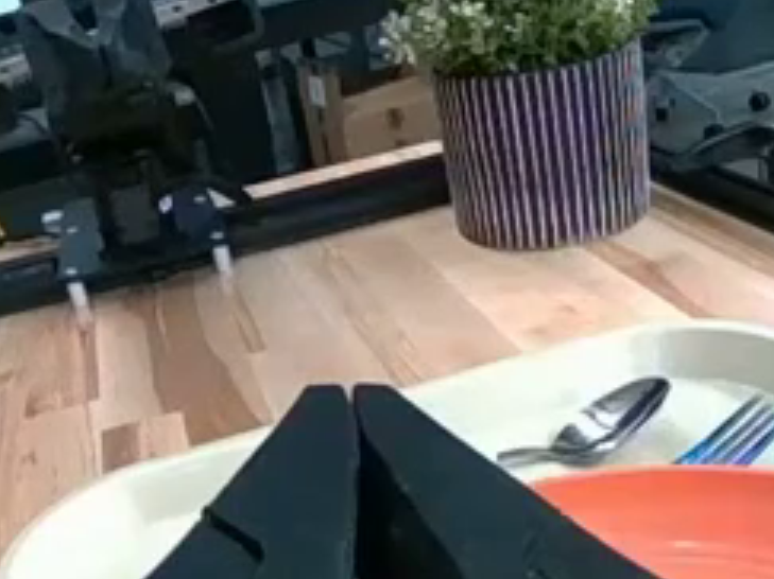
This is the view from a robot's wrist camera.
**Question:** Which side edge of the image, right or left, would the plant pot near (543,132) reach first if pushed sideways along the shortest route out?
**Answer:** right

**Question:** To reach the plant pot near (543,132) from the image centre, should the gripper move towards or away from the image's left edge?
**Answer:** away from

